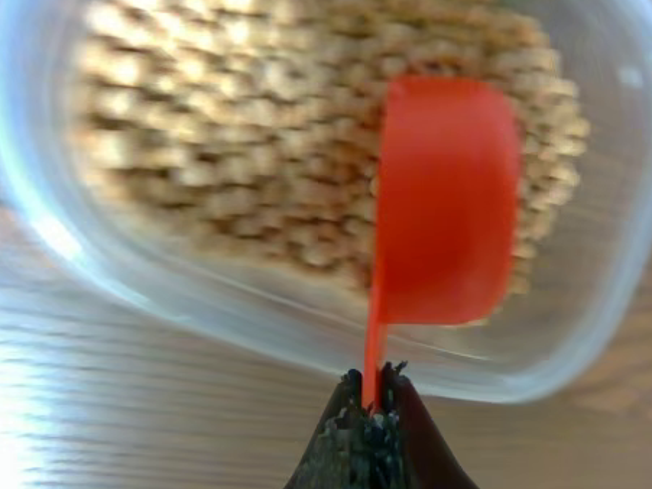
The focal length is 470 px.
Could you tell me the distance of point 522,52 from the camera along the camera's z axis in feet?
0.440

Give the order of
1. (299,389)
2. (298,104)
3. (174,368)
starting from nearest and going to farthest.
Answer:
1. (298,104)
2. (174,368)
3. (299,389)

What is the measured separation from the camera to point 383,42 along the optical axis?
118 mm

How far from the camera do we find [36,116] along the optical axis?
78 millimetres

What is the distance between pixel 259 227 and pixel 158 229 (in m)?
0.023

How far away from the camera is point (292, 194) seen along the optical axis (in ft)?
0.379

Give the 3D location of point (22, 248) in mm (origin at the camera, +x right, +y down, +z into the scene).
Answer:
(-89, 1, 144)

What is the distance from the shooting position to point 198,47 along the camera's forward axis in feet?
0.323

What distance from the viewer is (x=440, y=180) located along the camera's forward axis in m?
0.094

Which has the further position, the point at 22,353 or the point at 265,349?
the point at 265,349

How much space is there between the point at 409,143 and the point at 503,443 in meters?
0.203

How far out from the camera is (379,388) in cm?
8.6

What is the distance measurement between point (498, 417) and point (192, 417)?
0.150 meters

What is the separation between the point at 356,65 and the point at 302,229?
0.043m

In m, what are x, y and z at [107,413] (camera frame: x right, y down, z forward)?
(-0.073, 0.056, 0.161)

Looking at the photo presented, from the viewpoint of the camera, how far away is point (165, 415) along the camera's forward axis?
0.553 feet

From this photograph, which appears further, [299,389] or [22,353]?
[299,389]

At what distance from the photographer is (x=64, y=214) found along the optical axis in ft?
0.274

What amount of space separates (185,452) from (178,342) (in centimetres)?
4.3

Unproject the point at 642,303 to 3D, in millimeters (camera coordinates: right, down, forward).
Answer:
(187, 35, 263)

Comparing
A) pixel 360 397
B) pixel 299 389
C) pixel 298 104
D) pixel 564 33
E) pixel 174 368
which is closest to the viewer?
pixel 360 397

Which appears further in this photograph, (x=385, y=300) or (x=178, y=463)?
(x=178, y=463)

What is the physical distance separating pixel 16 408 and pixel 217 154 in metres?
0.111
